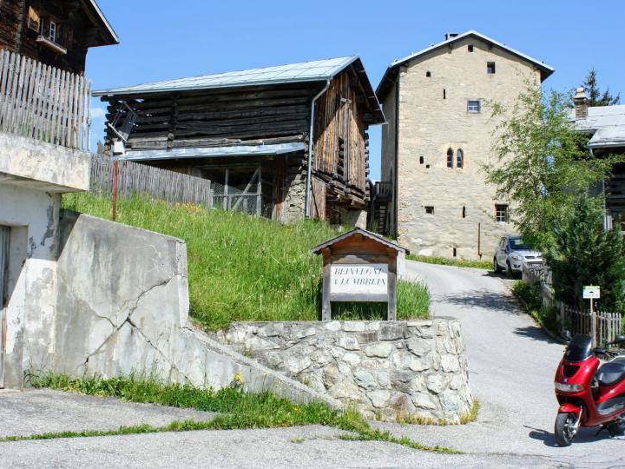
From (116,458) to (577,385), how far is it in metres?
5.48

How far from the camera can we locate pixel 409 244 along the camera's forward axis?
35.8m

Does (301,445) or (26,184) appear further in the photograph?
(26,184)

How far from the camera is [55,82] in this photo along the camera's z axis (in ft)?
30.5

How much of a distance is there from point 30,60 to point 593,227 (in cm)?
1372

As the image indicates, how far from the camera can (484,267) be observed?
32519mm

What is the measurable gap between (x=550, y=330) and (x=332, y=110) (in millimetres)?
11808

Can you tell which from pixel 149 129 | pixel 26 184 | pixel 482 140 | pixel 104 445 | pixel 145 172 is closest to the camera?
pixel 104 445

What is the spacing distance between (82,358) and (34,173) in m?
2.42

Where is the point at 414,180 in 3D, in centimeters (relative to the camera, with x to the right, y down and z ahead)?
(537, -285, 3635)

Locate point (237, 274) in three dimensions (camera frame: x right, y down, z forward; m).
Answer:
(-1.16, 0.61, 10.73)

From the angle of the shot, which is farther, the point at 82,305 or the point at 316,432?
the point at 82,305

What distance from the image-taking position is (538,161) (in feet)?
73.3

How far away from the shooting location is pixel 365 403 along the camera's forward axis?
9060 mm

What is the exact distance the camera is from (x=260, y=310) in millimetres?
9756

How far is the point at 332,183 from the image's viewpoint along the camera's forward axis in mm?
25366

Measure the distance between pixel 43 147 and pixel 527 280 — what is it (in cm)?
1825

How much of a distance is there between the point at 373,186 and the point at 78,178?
101 ft

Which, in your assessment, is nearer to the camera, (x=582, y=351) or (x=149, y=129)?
(x=582, y=351)

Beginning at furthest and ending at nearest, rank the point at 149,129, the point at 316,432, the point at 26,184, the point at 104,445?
the point at 149,129 > the point at 26,184 > the point at 316,432 > the point at 104,445

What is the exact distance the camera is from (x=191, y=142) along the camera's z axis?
24.2 metres

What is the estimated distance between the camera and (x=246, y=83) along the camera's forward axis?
76.9ft

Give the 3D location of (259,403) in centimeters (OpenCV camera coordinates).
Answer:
(-61, 195, 800)
